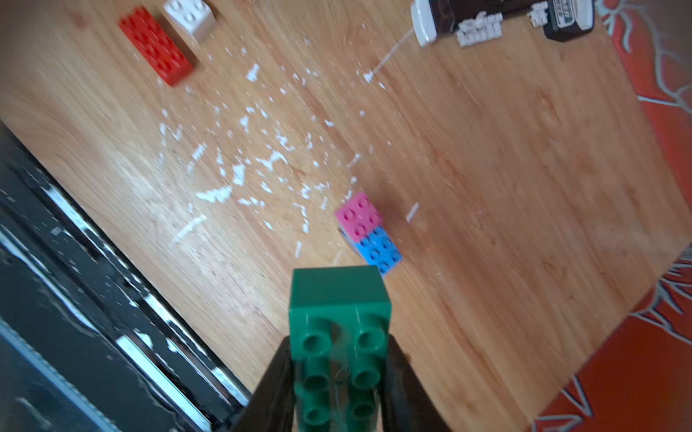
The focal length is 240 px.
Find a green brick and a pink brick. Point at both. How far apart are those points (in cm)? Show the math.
Green brick: at (340, 309), depth ≈ 7.4 cm
Pink brick: at (359, 218), depth ≈ 22.2 cm
Gap in the image plane ≈ 2.8 cm
Depth gap = 22.2 − 7.4 = 14.8 cm
Straight-line distance = √(gap in the image plane² + depth gap²) = √(2.8² + 14.8²) = 15.1 cm
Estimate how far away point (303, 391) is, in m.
0.081
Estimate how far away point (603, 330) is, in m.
0.401
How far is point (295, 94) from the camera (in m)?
0.291
